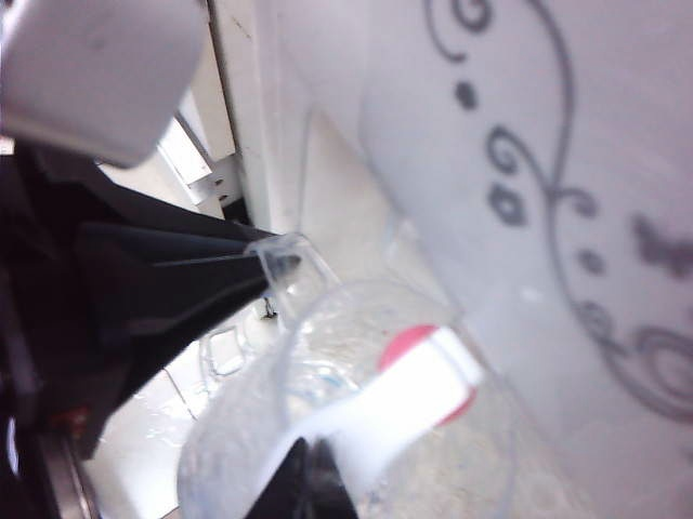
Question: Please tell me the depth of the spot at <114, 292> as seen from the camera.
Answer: 11.8 cm, roughly.

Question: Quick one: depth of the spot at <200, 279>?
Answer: It's 13.7 cm away.

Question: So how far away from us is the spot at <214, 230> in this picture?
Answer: About 14.6 cm.

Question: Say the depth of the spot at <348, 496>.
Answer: 8.0 cm.

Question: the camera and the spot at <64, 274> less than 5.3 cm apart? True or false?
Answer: False.

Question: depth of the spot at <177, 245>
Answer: Roughly 13.7 cm from the viewpoint.

